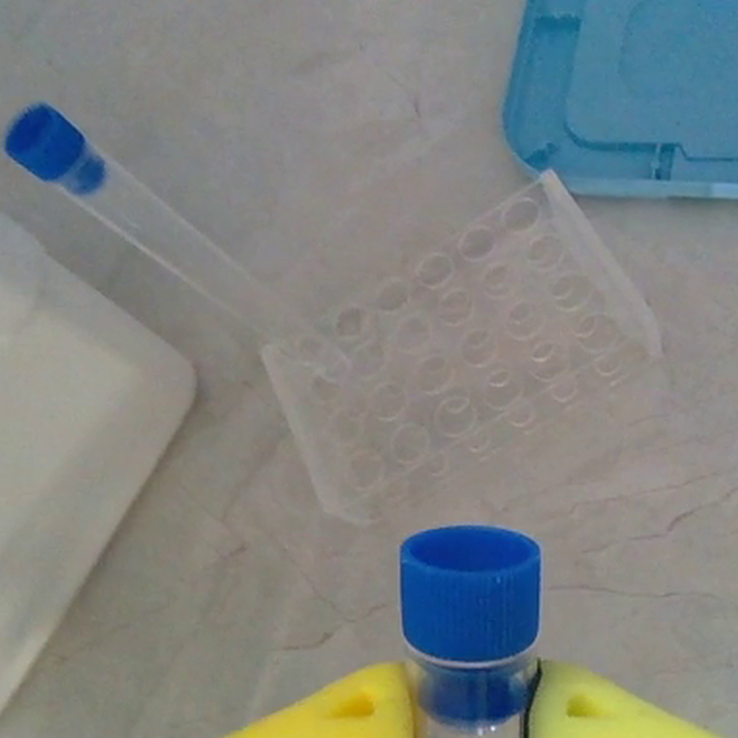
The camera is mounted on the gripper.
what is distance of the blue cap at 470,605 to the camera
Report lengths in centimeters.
approx. 7.9 cm
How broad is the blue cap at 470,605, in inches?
approx. 0.6 in
